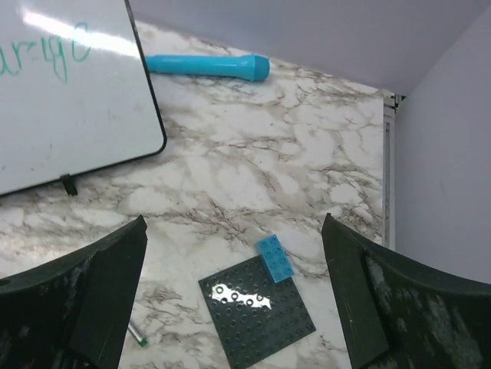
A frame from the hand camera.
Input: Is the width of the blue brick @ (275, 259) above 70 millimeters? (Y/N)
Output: N
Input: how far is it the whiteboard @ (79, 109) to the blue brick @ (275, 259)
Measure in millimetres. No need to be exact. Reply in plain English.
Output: Roughly 348 millimeters in a straight line.
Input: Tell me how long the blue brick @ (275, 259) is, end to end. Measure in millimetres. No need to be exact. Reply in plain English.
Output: About 62 millimeters.
